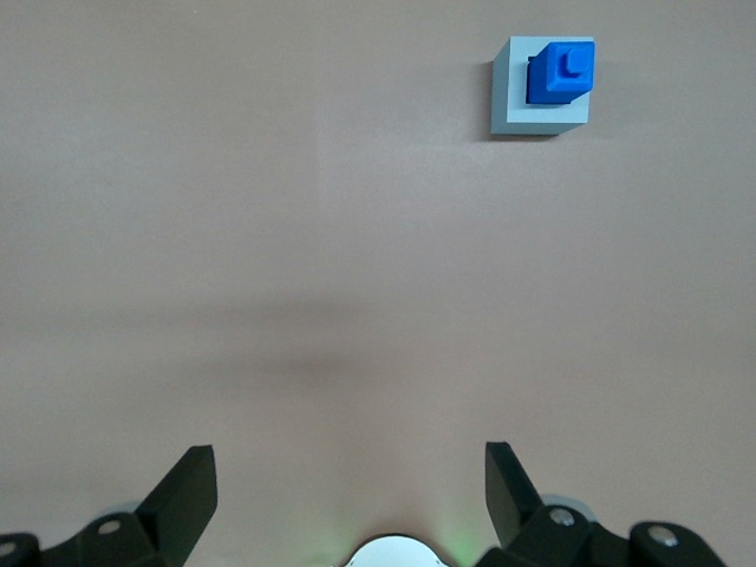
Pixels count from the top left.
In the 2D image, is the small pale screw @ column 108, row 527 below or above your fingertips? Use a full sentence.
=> The small pale screw @ column 108, row 527 appears below the fingertips in the 2D image.
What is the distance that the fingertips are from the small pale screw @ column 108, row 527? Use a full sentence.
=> From the fingertips, the distance to the small pale screw @ column 108, row 527 comes to 77 mm.
